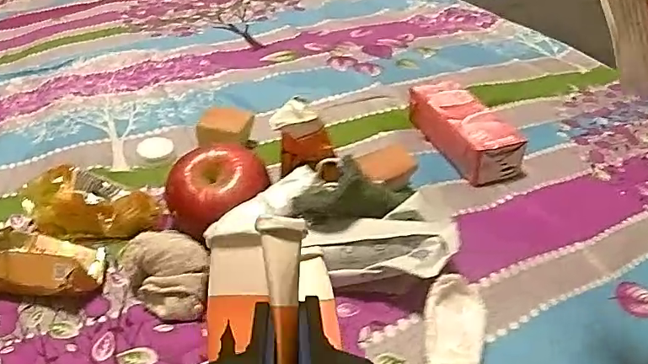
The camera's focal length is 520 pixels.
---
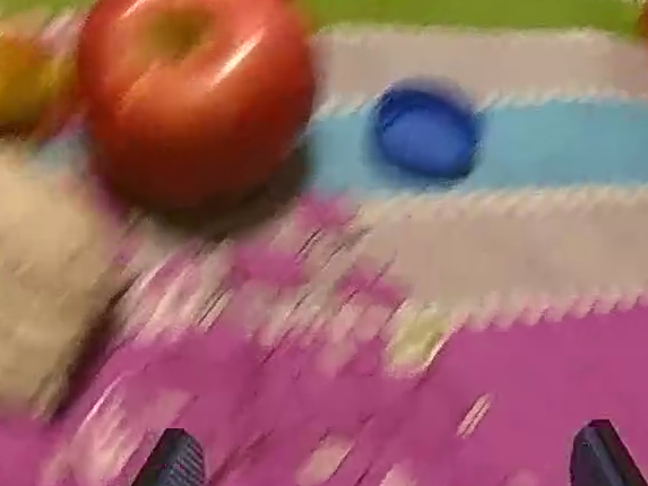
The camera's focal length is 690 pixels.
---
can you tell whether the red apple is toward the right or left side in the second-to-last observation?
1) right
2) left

2)

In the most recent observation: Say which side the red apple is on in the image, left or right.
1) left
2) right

1)

